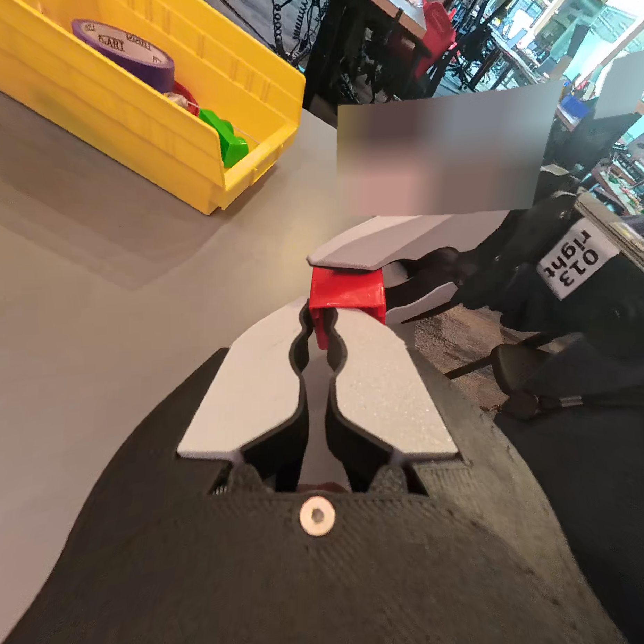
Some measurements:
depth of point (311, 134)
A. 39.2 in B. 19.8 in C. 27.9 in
B
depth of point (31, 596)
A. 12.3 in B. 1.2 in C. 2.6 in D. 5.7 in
D
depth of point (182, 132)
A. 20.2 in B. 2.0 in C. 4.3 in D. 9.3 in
D
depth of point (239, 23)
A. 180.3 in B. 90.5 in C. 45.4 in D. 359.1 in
B
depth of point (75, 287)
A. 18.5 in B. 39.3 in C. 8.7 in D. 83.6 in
C
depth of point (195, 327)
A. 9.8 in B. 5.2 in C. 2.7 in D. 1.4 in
A
